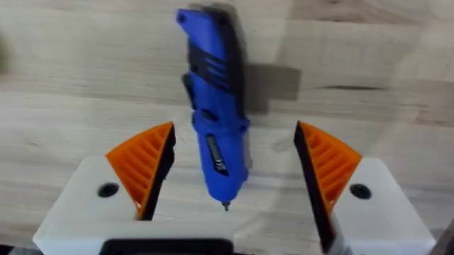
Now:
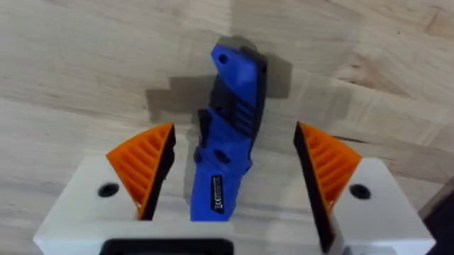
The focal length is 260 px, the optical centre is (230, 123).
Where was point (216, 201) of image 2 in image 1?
[217, 162]
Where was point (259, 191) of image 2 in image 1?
[274, 158]
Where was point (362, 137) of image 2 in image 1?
[371, 82]
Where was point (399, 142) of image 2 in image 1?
[423, 82]
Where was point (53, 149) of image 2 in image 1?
[93, 132]
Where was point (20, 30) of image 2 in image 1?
[52, 37]
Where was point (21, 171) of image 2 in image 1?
[77, 153]
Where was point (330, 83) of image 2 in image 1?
[313, 27]
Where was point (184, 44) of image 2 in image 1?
[164, 19]
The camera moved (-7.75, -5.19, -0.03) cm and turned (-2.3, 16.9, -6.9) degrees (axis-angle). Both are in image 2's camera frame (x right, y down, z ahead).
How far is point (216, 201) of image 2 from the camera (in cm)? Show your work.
Same point in image 1: (217, 162)
Lens distortion: small
With the camera's turn undone = (217, 162) rotated by (2.3, -16.9, 6.9) degrees = (133, 147)
Shift in x = 133 - 216 = -83 px
Pixels from centre = 133 - 230 = -97 px
Depth = (focal length × move right - pixels from centre × move ahead) / shift = (260 × (-7.75) - (-97) × (-0.03)) / (-83) = (-2015 - 2.91) / (-83) = -2017.91 / (-83) = 24.3 cm
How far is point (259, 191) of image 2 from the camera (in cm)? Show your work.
Same point in image 1: (274, 158)
Lens distortion: small
With the camera's turn undone = (274, 158) rotated by (2.3, -16.9, 6.9) degrees = (193, 148)
Shift in x = 193 - 259 = -66 px
Pixels from centre = 193 - 230 = -37 px
Depth = (focal length × move right - pixels from centre × move ahead) / shift = (260 × (-7.75) - (-37) × (-0.03)) / (-66) = (-2015 - 1.11) / (-66) = -2016.11 / (-66) = 30.5 cm
